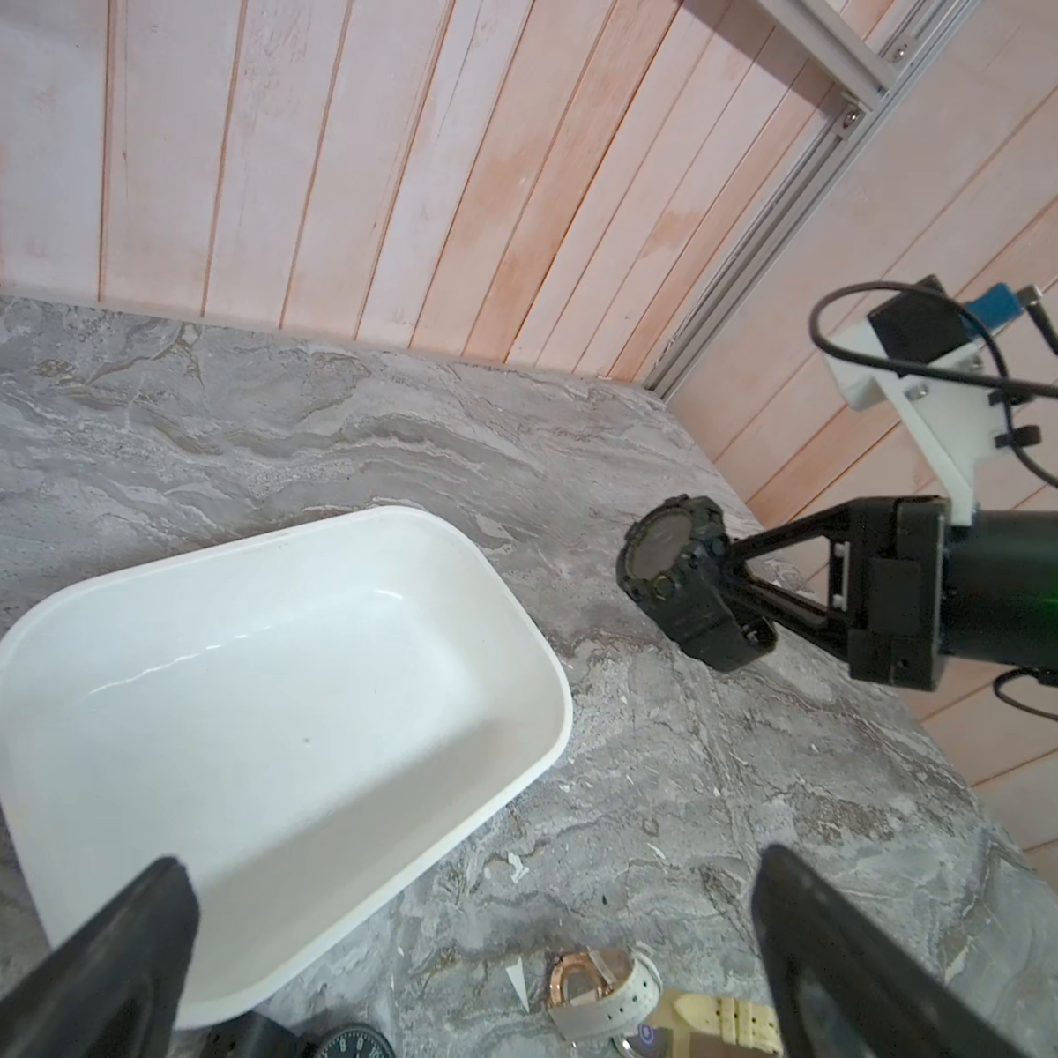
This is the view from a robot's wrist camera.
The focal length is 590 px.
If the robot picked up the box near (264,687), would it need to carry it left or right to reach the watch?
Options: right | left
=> right
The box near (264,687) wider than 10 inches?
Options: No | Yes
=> No
